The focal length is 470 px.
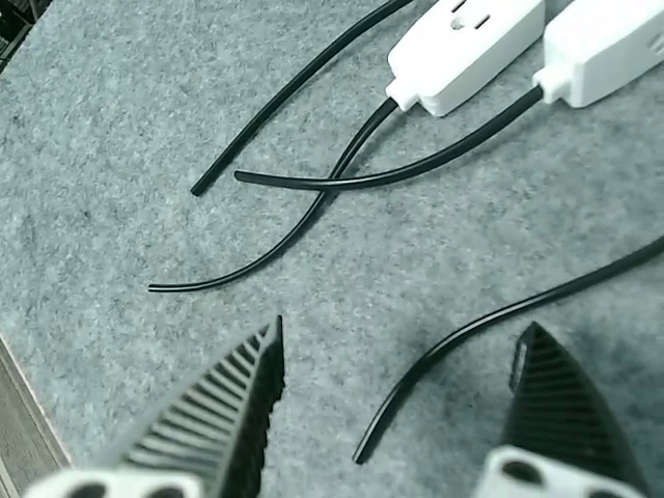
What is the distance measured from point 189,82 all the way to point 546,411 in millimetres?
204

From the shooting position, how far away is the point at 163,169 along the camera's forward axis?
8.48 inches

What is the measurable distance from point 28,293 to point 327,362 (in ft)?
0.504

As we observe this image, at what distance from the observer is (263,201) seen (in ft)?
0.621

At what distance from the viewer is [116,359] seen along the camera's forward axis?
0.192 meters

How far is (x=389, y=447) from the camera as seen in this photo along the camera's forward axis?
145mm

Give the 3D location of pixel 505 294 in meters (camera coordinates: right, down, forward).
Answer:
(0.056, 0.015, 0.145)

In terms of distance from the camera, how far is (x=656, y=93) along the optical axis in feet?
0.470

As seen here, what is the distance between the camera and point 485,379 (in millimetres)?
141

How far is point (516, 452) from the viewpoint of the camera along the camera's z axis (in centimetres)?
7.6

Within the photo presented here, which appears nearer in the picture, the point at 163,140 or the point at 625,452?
the point at 625,452

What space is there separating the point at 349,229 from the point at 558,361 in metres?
0.085

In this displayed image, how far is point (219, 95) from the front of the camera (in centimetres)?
21.6

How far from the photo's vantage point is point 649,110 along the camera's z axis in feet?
0.469

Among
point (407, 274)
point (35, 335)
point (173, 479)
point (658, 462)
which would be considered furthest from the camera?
point (35, 335)

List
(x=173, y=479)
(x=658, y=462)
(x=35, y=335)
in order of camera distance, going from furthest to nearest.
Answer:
(x=35, y=335), (x=658, y=462), (x=173, y=479)

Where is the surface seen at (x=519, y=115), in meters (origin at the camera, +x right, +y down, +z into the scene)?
(0.062, -0.040, 0.148)

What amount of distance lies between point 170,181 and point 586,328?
17.1cm

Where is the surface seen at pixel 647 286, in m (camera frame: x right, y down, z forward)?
(0.091, 0.012, 0.132)

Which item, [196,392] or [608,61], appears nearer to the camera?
[196,392]

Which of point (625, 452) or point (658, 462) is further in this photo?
point (658, 462)

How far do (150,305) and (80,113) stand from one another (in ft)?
0.400

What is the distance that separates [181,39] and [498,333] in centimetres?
20.2
